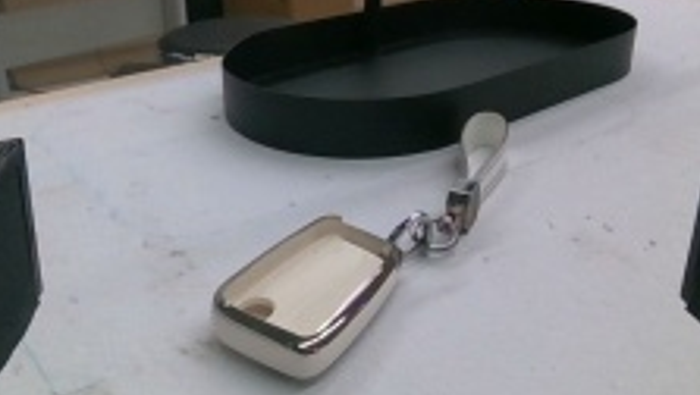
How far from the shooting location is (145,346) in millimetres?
208

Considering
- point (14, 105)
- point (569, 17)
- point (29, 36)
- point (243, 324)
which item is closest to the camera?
point (243, 324)

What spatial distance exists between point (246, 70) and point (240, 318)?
0.250m

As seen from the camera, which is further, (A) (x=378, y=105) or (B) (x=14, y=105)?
(B) (x=14, y=105)

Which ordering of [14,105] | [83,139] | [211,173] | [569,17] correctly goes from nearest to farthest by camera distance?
[211,173] → [83,139] → [14,105] → [569,17]

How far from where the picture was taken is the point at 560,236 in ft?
0.879

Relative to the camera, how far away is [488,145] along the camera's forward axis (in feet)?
1.107

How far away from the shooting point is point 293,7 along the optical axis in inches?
92.34

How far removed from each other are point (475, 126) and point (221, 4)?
239.7 centimetres

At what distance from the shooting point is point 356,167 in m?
0.324

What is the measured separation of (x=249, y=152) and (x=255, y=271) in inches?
5.21

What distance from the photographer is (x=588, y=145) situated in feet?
1.140

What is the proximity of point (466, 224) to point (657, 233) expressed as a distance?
0.072 m

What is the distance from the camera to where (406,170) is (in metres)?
0.320

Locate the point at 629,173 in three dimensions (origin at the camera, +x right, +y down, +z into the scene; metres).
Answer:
(0.125, -0.011, 0.318)

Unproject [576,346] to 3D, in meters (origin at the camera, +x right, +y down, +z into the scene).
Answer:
(0.066, 0.043, 0.212)

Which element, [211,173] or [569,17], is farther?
[569,17]

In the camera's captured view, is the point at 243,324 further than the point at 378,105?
No

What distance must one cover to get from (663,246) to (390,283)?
4.32 inches

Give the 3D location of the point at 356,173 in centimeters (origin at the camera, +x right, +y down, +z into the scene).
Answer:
(0.2, -1.1, 31.7)

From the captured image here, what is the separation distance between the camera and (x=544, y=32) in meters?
0.530

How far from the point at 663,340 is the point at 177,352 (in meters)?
0.145

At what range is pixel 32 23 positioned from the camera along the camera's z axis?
1.779 meters
